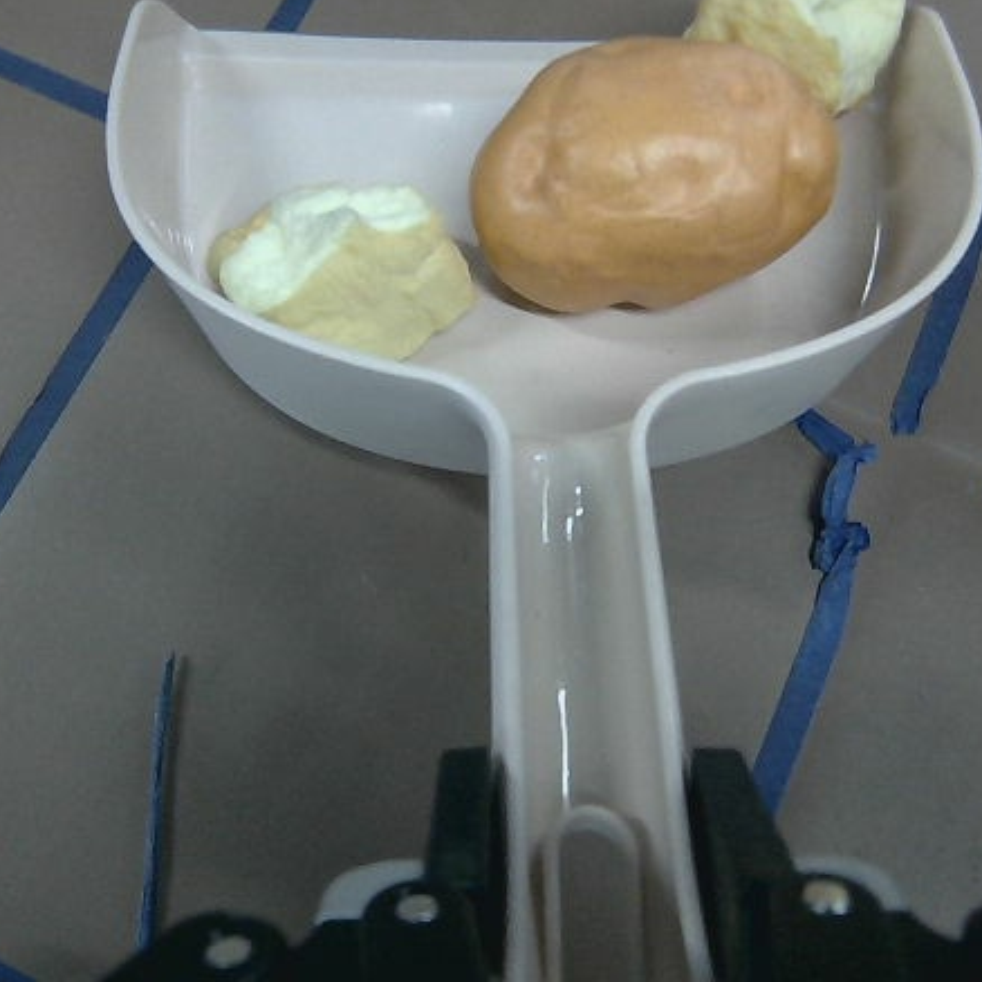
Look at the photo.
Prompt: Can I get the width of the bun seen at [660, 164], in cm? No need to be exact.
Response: About 8 cm, judging by the image.

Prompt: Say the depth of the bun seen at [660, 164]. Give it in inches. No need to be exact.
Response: Its depth is about 9 in.

